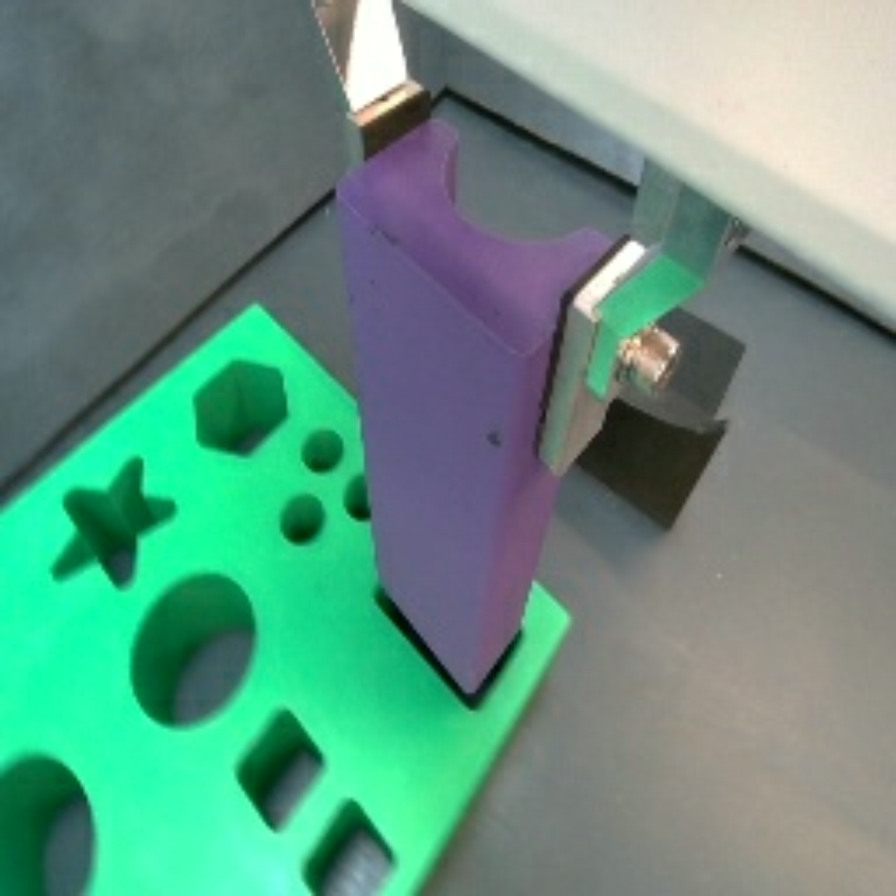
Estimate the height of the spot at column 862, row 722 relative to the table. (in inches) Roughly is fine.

0 inches

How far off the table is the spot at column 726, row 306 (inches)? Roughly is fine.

0 inches

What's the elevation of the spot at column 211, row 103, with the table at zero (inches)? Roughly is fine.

3 inches

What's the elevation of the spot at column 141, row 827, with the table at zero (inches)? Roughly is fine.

2 inches

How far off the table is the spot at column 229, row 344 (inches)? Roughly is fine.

2 inches

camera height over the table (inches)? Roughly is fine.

11 inches

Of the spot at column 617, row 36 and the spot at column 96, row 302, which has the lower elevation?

the spot at column 96, row 302

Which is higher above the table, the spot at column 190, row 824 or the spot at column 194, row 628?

the spot at column 190, row 824

